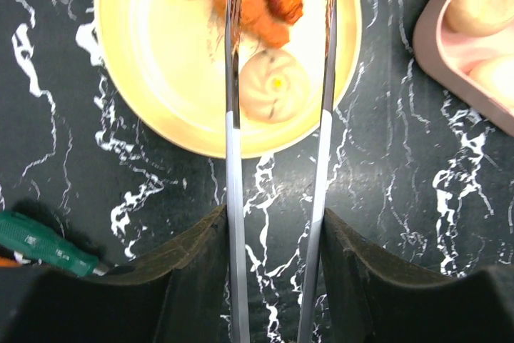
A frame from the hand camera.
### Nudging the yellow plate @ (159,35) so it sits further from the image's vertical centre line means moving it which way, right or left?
Left

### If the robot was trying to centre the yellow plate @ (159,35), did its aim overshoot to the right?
Yes

